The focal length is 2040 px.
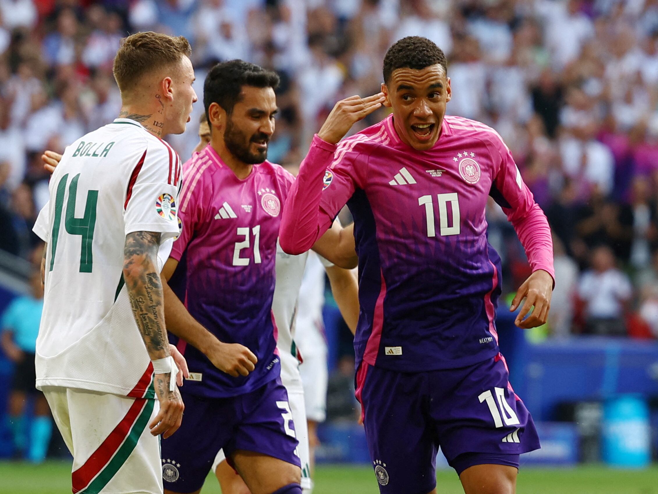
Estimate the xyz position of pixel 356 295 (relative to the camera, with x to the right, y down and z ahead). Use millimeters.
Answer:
(159, 281, 11859)

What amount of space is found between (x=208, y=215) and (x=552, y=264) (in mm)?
2004

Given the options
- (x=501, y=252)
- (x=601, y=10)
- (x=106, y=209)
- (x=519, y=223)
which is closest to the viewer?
(x=106, y=209)

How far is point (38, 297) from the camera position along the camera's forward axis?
2595cm

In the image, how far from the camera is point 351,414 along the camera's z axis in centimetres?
2633

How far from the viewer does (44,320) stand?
29.0ft

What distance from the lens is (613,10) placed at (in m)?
40.5

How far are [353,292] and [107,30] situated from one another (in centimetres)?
2078

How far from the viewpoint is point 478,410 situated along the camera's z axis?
372 inches

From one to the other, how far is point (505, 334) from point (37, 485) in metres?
8.84

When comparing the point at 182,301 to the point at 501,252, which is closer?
the point at 182,301

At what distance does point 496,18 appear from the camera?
3847 centimetres

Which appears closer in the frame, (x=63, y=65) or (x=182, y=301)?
(x=182, y=301)

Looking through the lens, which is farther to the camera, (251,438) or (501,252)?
(501,252)

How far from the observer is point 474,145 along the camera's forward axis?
32.8 ft

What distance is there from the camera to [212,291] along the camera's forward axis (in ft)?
35.0

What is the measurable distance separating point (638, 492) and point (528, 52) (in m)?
16.7

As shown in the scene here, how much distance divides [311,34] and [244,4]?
152 cm

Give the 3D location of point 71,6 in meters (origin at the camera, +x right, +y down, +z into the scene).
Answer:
(-4.13, -3.85, 32.72)

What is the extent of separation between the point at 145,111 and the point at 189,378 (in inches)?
82.2

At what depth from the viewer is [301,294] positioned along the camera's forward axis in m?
16.6

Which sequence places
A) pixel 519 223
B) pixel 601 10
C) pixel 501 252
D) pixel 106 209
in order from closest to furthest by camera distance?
pixel 106 209, pixel 519 223, pixel 501 252, pixel 601 10

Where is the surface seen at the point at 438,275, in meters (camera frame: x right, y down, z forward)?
(0.52, 0.14, 9.62)
